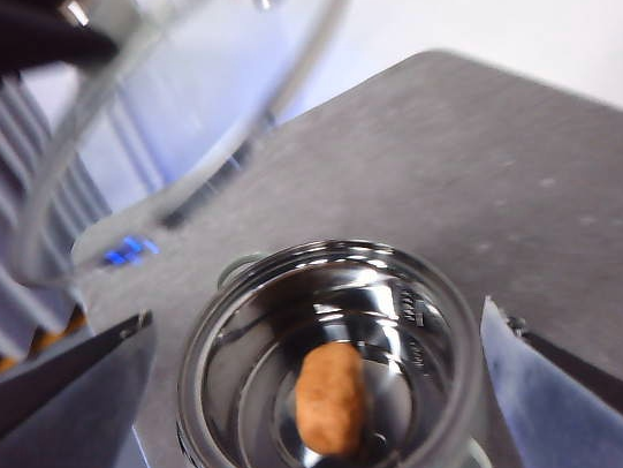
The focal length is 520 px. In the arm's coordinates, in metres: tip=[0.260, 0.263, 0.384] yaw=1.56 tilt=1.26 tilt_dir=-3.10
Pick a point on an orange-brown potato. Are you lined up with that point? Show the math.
Orange-brown potato: at (331, 402)
Spot straight below the gripper: below the image
Error right in the image ≈ -0.026 m
Error up in the image ≈ 0.137 m
Image right, in the arm's axes = (cos(yaw), sin(yaw)) = (cos(1.56), sin(1.56)) = (0.011, 1.000)
Image up, in the arm's axes = (-sin(yaw), cos(yaw)) = (-1.000, 0.011)
Move = error right * image right + error up * image up = -0.026 * (0.011, 1.000) + 0.137 * (-1.000, 0.011) = (-0.137, -0.024) m
Goal = tip + move = (0.260, 0.263) + (-0.137, -0.024) = (0.123, 0.239) m
Distance to move = sqrt((-0.137)^2 + (-0.024)^2) = 0.139 m
Lined up (within 0.02 m)? 0.139 >= 0.02, so no
